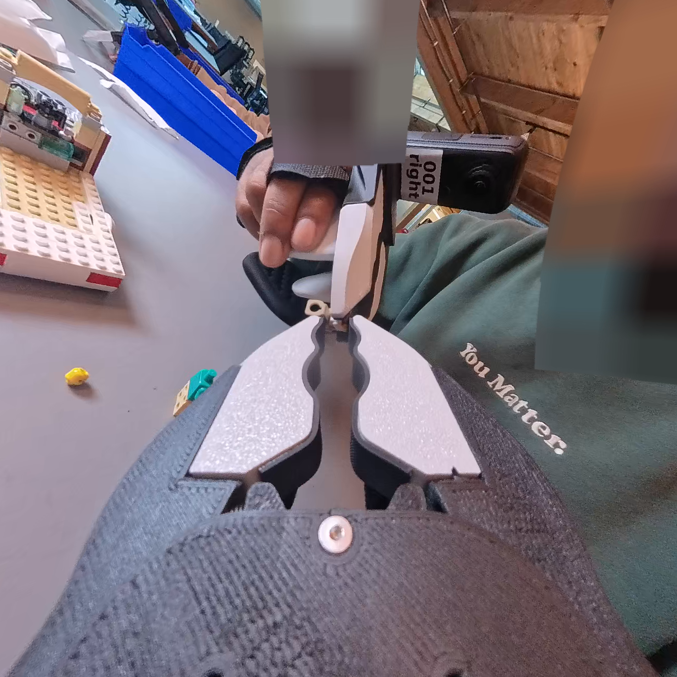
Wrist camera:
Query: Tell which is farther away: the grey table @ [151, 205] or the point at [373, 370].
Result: grey table @ [151, 205]
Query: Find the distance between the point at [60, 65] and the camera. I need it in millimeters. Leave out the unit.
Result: 349
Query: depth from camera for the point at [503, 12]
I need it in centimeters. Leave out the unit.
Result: 305.7
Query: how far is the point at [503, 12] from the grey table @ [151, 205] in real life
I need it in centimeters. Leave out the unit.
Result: 475.3
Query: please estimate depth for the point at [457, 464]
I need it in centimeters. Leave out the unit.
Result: 6.6
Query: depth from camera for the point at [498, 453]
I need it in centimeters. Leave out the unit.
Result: 6.8
